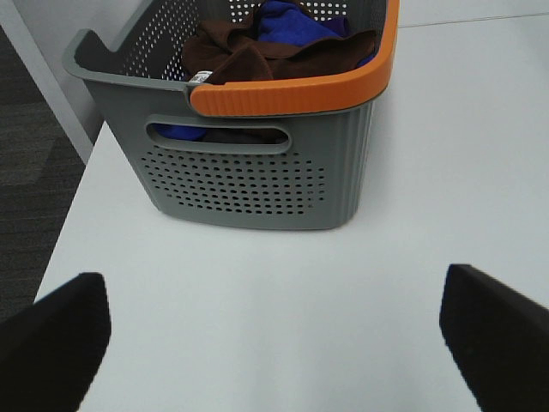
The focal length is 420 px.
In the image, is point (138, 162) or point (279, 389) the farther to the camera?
point (138, 162)

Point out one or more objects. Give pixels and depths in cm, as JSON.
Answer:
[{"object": "dark reddish-brown towel", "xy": [258, 53], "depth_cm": 46.9}, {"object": "blue cloth", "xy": [287, 21], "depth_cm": 59.9}]

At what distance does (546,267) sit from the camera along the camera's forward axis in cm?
38.8

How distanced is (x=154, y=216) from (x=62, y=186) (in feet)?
3.998

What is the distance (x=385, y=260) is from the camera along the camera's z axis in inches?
16.05

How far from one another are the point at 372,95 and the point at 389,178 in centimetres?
19.3

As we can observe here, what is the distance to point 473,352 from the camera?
4.16 inches

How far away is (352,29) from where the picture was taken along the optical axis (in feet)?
2.003

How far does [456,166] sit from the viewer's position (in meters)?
0.480

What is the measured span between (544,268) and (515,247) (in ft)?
0.093

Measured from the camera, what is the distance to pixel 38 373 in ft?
0.285

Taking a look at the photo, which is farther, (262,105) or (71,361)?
(262,105)

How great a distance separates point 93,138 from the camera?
610mm

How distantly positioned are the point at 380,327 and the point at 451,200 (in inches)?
6.53

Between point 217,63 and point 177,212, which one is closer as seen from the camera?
point 177,212

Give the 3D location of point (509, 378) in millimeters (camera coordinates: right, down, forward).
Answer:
(51, 41, 92)

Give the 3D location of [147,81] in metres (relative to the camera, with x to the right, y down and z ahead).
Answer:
(-0.091, -0.076, 0.308)

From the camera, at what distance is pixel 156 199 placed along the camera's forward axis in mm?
439
